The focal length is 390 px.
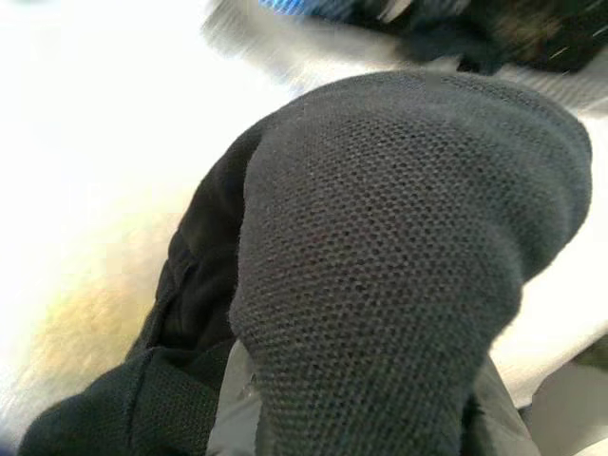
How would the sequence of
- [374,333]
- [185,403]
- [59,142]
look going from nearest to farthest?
1. [374,333]
2. [185,403]
3. [59,142]

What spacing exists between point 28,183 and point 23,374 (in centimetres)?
11.0

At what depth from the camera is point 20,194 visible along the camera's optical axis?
0.161m

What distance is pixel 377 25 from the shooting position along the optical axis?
9.38 inches

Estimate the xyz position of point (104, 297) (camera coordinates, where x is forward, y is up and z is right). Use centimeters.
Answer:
(20.0, -3.7, -10.6)

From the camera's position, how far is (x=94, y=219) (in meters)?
0.181

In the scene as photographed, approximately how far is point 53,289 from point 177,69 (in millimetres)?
122

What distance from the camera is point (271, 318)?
0.052 m

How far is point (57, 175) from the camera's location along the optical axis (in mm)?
165

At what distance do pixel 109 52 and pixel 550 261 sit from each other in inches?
6.91

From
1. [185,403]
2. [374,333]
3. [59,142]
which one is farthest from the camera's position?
[59,142]

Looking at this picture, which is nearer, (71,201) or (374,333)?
(374,333)

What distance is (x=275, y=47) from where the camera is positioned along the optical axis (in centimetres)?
20.6

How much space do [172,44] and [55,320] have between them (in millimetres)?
149

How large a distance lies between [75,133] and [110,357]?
0.414 ft

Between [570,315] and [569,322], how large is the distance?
0.041 feet

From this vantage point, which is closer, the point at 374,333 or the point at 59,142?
the point at 374,333

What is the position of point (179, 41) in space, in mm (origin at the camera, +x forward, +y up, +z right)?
(176, 85, -59)

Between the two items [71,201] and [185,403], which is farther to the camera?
[71,201]

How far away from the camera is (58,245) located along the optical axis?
179mm

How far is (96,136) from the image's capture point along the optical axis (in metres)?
0.166

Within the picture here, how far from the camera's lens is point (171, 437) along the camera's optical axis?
0.075 m

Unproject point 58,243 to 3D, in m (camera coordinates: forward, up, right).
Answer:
(0.178, -0.008, -0.116)
